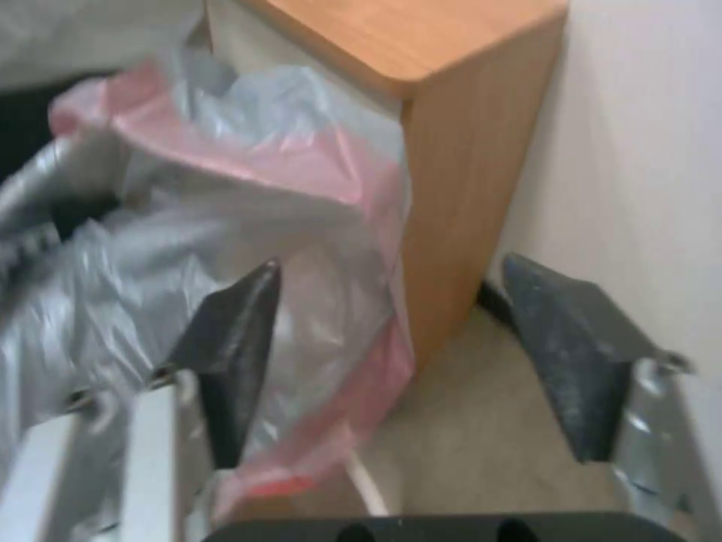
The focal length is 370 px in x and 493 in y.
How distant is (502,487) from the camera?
1.893 feet

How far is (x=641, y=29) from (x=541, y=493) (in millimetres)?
506

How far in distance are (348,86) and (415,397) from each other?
43.9cm

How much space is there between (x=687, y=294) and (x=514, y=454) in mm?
303

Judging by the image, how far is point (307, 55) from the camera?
0.391 metres

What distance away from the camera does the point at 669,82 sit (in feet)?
1.401

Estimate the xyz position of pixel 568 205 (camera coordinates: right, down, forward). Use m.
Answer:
(0.334, -0.079, 0.583)

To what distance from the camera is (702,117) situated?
41.7 centimetres

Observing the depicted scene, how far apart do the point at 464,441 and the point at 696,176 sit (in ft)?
1.381

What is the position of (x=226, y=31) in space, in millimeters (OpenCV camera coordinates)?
(-189, -251, 505)

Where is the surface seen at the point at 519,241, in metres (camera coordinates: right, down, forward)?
(0.296, -0.043, 0.683)

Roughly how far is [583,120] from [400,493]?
0.492 m

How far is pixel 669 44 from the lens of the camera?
1.365 ft

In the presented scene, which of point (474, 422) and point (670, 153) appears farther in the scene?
point (474, 422)

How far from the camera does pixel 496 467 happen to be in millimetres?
594

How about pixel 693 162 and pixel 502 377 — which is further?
pixel 502 377

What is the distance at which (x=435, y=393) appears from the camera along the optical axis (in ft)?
2.156

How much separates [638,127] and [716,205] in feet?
0.365

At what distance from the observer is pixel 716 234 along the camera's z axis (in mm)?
445

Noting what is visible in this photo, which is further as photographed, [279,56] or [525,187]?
[525,187]

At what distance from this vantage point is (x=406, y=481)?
570 millimetres
